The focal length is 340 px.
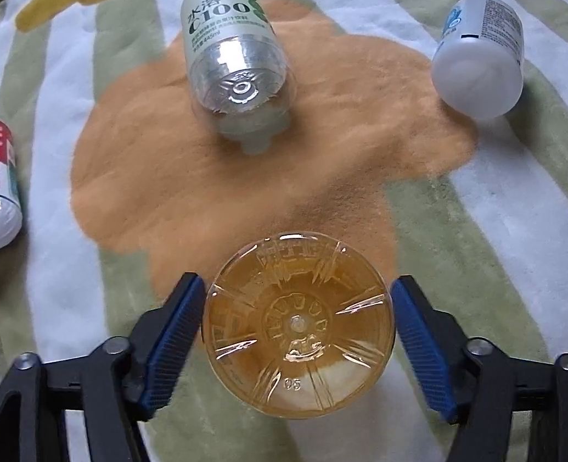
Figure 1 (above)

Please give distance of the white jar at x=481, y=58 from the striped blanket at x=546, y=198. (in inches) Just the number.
3.7
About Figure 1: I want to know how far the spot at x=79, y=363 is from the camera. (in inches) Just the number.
2.9
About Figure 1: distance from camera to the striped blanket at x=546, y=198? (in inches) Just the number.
6.3
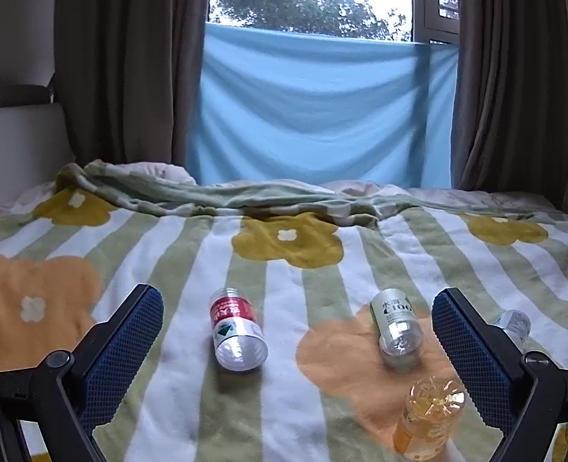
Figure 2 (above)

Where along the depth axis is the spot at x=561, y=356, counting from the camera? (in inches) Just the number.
14.0
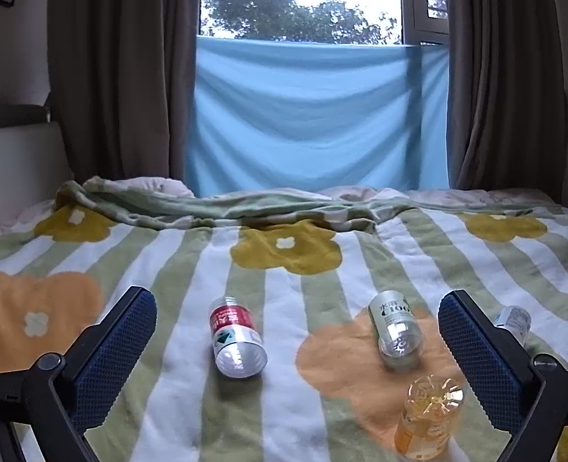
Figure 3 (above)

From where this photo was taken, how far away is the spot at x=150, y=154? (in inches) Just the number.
42.5
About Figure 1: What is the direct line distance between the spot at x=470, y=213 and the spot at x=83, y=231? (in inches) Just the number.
9.3
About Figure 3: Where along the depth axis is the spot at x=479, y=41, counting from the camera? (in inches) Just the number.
38.8
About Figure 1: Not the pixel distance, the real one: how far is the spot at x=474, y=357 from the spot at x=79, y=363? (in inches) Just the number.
4.0
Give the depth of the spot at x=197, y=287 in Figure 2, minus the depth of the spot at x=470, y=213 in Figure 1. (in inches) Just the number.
16.0
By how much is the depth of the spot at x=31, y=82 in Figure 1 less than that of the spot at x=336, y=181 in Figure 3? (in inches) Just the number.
42.7
